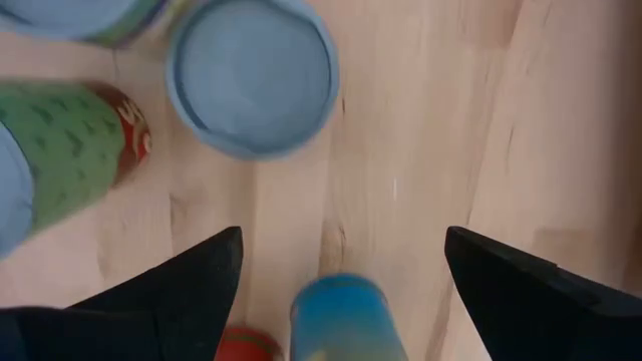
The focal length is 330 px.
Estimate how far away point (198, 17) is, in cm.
11.7
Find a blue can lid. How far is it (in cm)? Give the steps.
Location: (253, 78)
Edges: (167, 79), (338, 79)
Size in the image = 338 - 167 = 171 px
Actual size: about 6.4 cm
Distance from the camera = focal length * actual size / size in the image = 330 * 6.4 / 171 = 12.4 cm
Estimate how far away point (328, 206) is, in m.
0.194
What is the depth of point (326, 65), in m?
0.124
